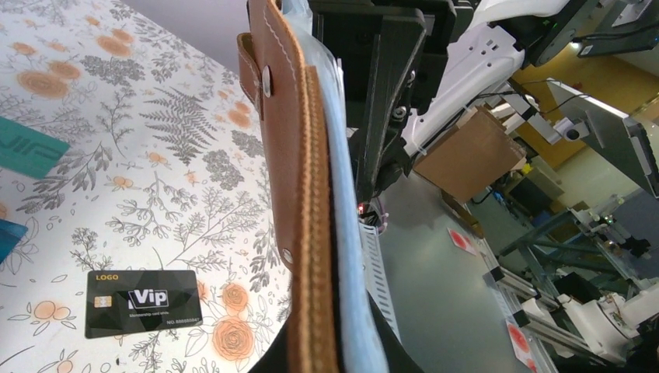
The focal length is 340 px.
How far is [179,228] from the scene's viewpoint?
0.341 meters

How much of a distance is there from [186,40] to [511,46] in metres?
0.543

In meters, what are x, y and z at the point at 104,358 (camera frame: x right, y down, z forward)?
(-0.158, 0.121, 0.232)

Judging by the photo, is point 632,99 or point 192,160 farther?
point 632,99

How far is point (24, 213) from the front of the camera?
260mm

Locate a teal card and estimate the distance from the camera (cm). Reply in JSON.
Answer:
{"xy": [26, 148], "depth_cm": 29.5}

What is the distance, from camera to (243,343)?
0.997 ft

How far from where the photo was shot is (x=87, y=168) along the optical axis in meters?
0.319

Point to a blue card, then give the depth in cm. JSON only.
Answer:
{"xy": [7, 238], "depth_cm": 24.2}

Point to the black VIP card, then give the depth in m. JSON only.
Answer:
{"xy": [141, 301], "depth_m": 0.271}

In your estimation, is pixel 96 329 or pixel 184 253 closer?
pixel 96 329

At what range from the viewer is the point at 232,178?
44.5 cm

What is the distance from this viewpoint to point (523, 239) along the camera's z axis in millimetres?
3523

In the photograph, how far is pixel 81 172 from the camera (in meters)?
0.313

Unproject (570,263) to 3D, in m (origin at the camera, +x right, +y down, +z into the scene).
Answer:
(2.377, 0.770, 3.310)

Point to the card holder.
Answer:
(298, 194)

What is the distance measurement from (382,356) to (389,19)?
0.133 meters

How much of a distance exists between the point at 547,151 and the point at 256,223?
19.446 feet

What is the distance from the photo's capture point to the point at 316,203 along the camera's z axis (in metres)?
0.069

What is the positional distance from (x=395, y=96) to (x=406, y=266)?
0.476 m

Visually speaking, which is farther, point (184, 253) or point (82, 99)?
point (82, 99)
